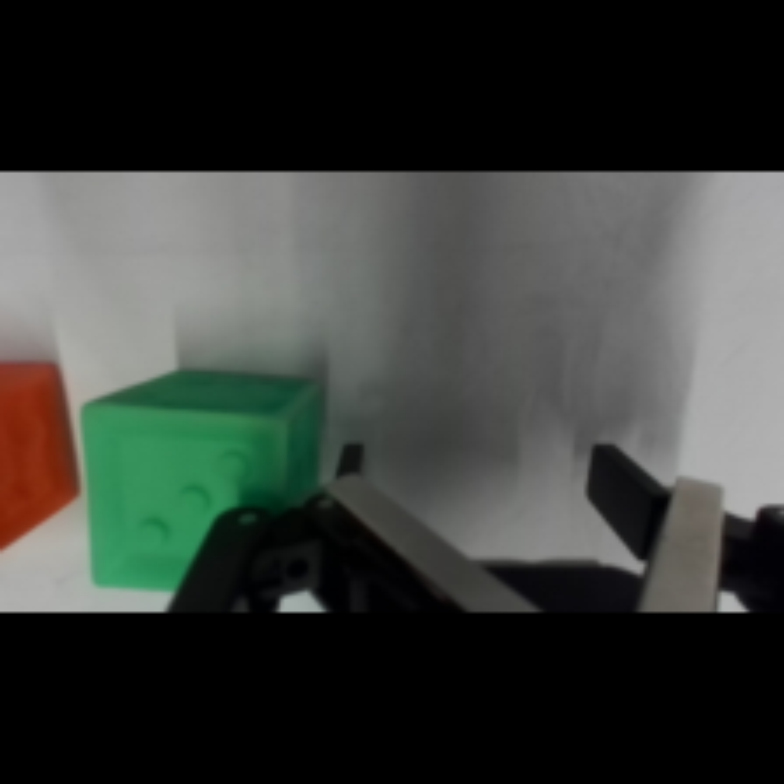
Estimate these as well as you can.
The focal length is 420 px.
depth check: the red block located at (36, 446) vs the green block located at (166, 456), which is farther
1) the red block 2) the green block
1
